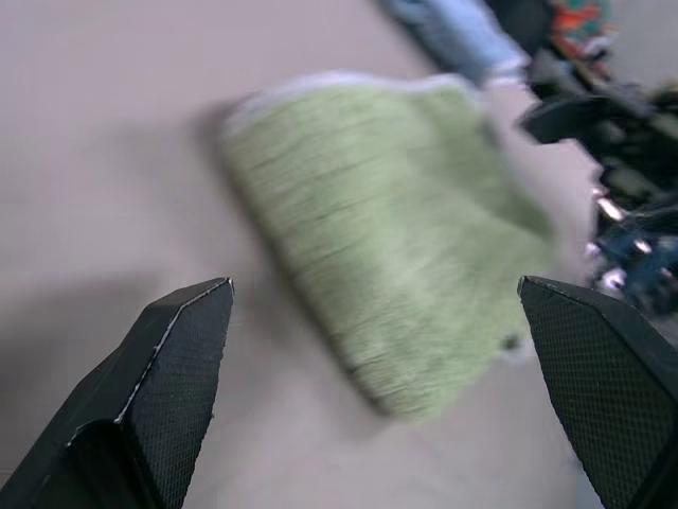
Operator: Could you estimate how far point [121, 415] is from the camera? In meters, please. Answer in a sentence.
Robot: The distance from the camera to point [121, 415] is 0.056 metres.
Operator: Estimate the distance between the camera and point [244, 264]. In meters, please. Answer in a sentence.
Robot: The camera depth at point [244, 264] is 0.135 metres.
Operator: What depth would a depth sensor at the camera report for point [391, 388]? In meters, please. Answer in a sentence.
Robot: In camera coordinates, point [391, 388] has a depth of 0.139 metres.
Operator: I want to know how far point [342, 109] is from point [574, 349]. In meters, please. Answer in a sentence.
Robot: The direct distance between point [342, 109] and point [574, 349] works out to 0.118 metres.
